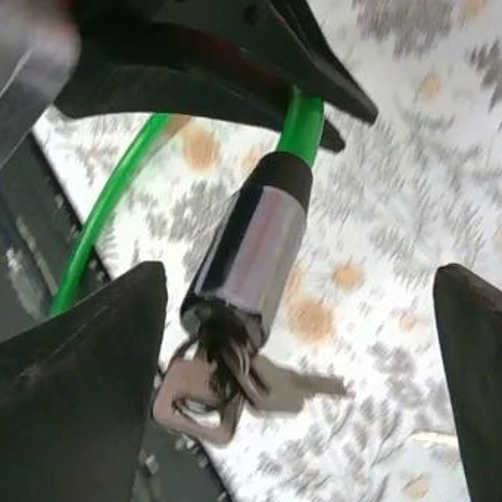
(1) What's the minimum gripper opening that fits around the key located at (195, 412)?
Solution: Approximately 1.7 centimetres.
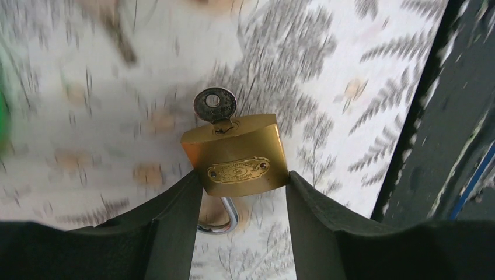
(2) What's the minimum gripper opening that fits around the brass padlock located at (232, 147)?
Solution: Approximately 4.7 centimetres.
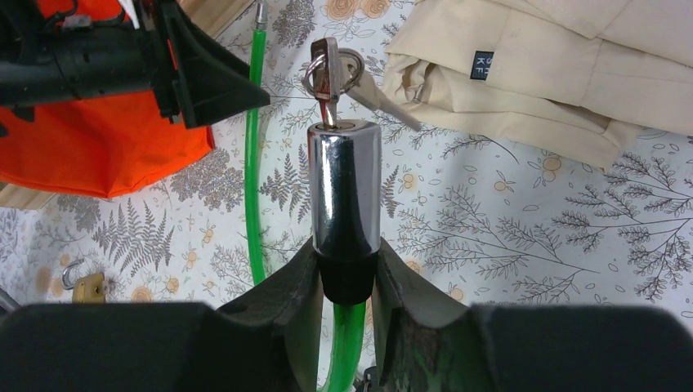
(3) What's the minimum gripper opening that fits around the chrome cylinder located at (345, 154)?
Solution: Approximately 2.2 centimetres.
